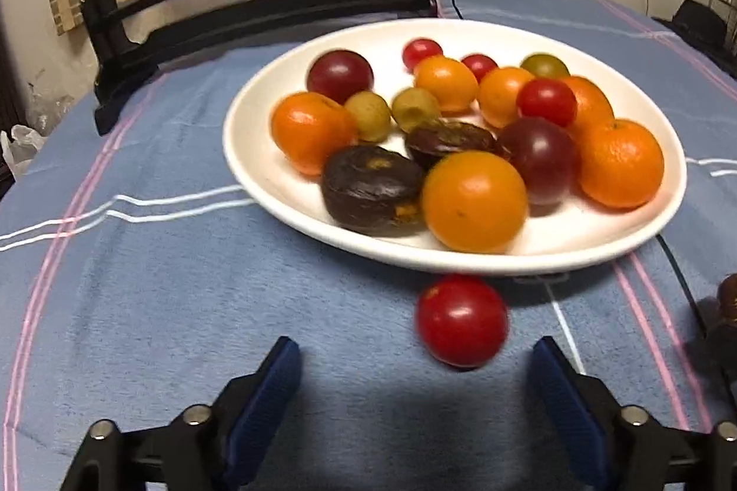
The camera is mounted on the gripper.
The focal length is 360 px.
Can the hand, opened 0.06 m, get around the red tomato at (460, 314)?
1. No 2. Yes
2. Yes
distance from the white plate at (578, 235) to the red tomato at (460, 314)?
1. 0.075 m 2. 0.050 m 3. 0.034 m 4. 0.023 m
1. 0.075 m
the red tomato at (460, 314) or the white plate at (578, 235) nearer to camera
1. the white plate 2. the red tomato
2. the red tomato
